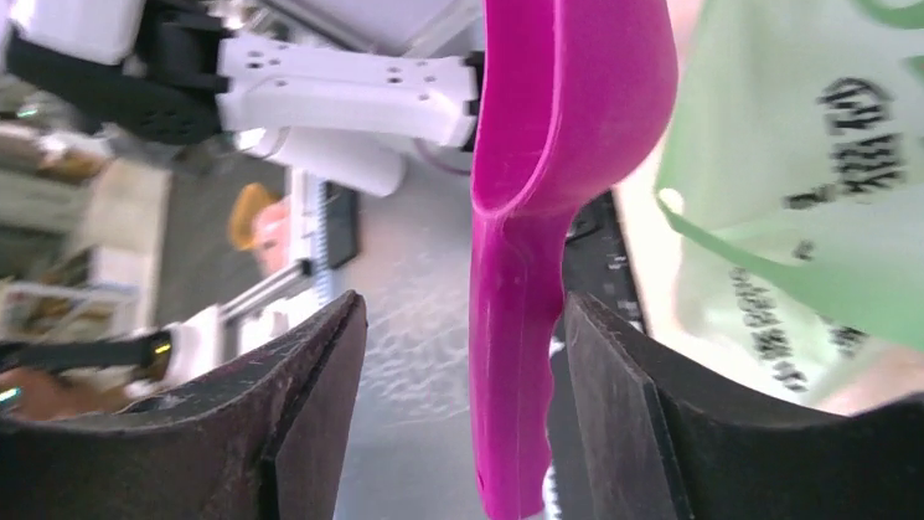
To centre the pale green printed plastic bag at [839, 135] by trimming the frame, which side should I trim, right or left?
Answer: Left.
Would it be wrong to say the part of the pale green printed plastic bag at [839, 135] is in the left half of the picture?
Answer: Yes.
